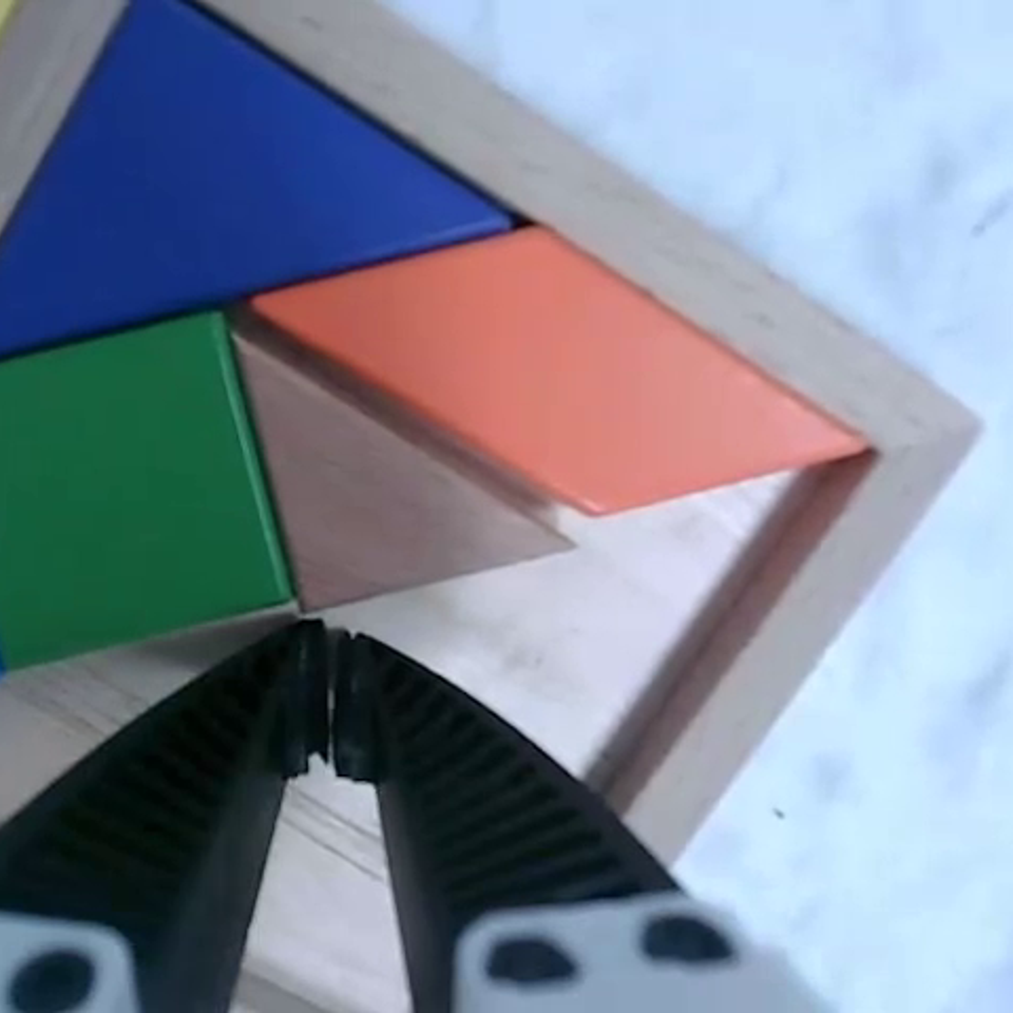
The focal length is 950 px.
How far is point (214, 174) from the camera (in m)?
0.107
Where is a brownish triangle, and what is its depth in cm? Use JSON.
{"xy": [380, 497], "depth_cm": 11.3}
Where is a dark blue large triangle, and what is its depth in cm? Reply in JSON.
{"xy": [203, 190], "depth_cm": 10.7}
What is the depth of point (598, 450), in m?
0.115
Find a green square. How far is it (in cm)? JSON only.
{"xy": [98, 486], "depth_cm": 11.1}
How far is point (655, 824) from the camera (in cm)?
12.5
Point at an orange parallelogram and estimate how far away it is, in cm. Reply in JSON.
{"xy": [560, 359], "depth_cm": 11.2}
